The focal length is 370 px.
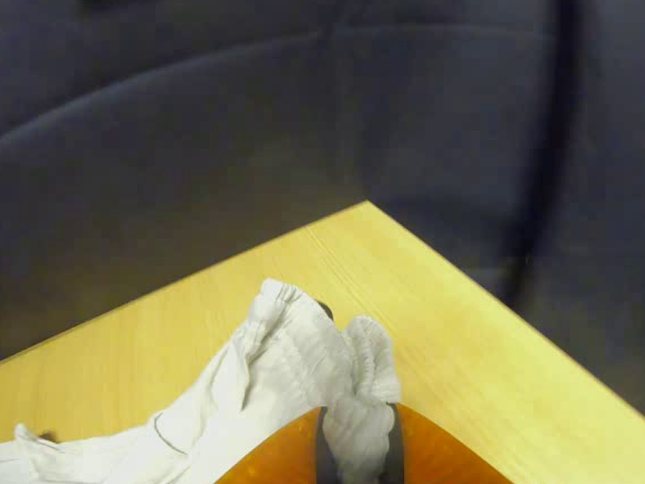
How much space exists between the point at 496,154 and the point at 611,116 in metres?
0.128

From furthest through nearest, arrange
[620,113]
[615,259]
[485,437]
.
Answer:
[615,259], [620,113], [485,437]

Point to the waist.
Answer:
(354, 405)

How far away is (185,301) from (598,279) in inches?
17.08

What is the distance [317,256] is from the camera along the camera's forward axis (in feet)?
1.071

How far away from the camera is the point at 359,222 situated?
354 millimetres

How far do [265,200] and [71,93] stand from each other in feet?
0.673

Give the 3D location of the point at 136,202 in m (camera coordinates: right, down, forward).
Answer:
(-0.157, -0.039, 0.274)

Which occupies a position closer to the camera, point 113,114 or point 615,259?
point 113,114

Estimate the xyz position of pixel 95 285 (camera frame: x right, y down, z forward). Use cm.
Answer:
(-22.3, 4.4, 29.8)

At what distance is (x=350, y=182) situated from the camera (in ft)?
1.157

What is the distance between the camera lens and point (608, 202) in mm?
265

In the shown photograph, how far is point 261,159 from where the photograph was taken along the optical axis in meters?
0.299

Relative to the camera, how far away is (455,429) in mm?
160

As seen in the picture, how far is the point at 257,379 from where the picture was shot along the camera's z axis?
0.581 ft

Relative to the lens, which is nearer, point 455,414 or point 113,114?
point 455,414

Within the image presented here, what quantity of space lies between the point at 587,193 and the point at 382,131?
0.213m

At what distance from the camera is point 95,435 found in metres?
0.190
